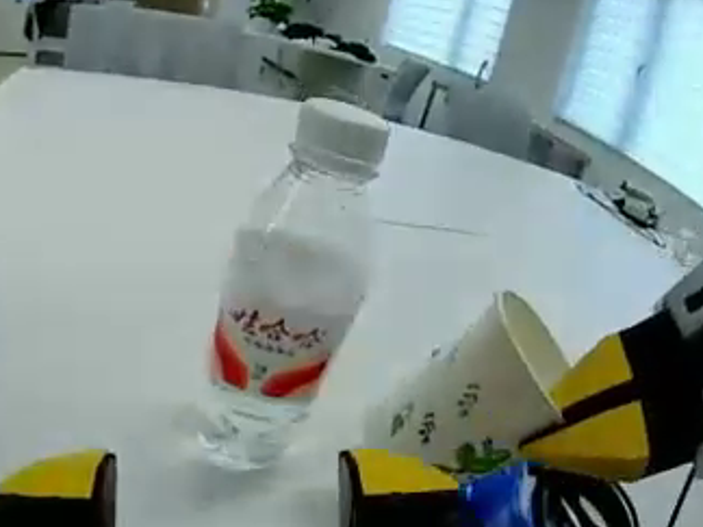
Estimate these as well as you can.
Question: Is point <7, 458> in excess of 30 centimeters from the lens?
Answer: no

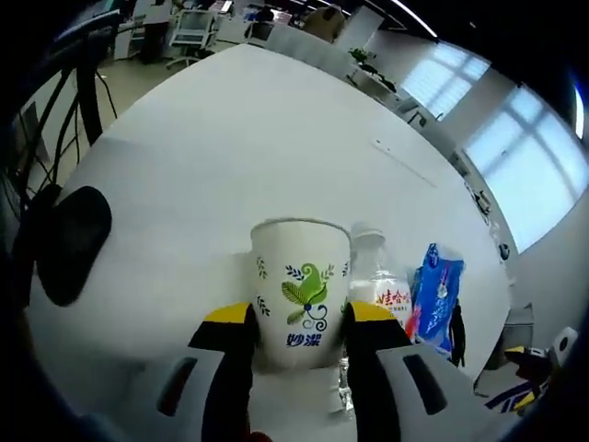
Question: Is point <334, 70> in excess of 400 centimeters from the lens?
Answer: no

